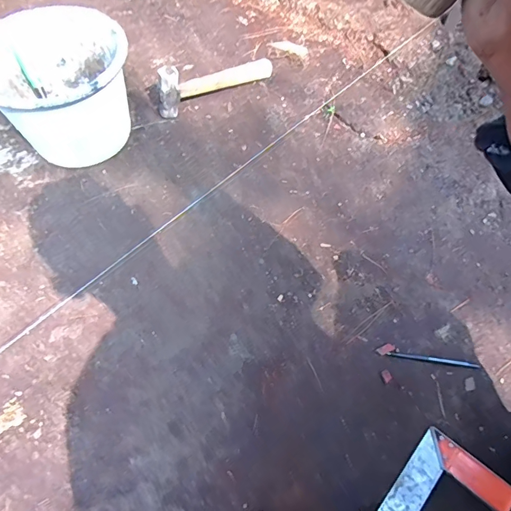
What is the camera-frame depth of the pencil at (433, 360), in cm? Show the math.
Edges: (386, 354), (480, 367)
Actual size parallel to the image plane ≈ 15.1 cm
Size in pixels = √((480 - 386)² + (367 - 354)²) = 95 px
Focal length ≈ 410 px
Distance from the camera = focal length · actual size / size in pixels = 410 · 15.1 / 95 = 65.2 cm
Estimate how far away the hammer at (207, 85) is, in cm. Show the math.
Edges: (157, 84), (272, 75)
Actual size parallel to the image plane ≈ 25.2 cm
Size in pixels = √((272 - 157)² + (84 - 75)²) = 115 px
Distance from the camera = focal length · actual size / size in pixels = 410 · 25.2 / 115 = 89.8 cm
